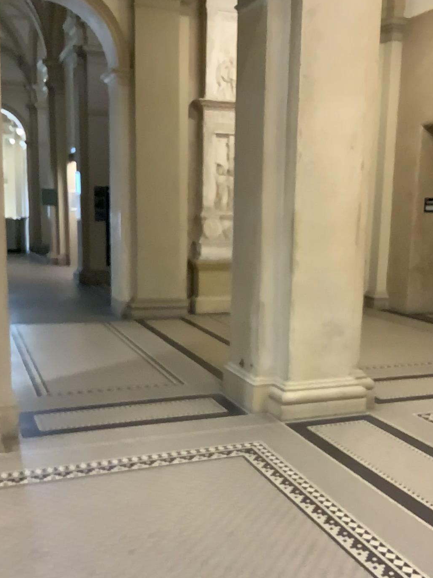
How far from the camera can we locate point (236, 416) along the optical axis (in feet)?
16.0

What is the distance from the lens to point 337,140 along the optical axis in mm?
4901

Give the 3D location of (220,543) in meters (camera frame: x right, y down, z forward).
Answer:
(0.02, 1.16, 3.05)

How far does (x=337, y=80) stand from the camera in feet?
16.1

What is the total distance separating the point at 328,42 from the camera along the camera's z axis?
484cm

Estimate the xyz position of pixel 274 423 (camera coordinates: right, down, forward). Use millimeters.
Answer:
(408, 946, 4757)

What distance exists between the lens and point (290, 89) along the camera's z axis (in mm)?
4746

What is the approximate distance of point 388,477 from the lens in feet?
12.5

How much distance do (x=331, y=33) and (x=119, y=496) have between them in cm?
342

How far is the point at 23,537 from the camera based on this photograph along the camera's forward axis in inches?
122

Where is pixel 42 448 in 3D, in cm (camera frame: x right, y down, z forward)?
(-107, 99, 421)

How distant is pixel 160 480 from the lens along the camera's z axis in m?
3.78

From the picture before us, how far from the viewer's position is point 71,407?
16.1 feet

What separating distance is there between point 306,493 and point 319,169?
237 centimetres
